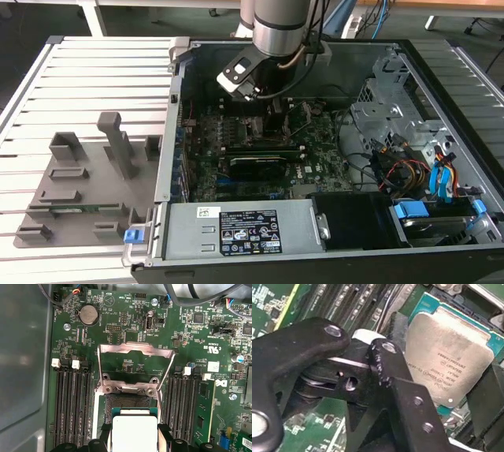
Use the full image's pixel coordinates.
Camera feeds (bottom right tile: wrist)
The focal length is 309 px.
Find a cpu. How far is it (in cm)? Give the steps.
Location: (449, 358)
Edge pixels: (409, 322), (478, 380)
Span in pixels = √((478 - 409)² + (380 - 322)²) = 90 px
Physical span ≈ 4.4 cm
Depth = focal length × physical span / span in pixels = 309 × 4.4 / 90 = 15.1 cm
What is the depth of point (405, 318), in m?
0.144
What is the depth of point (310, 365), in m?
0.097
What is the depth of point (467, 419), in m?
0.202
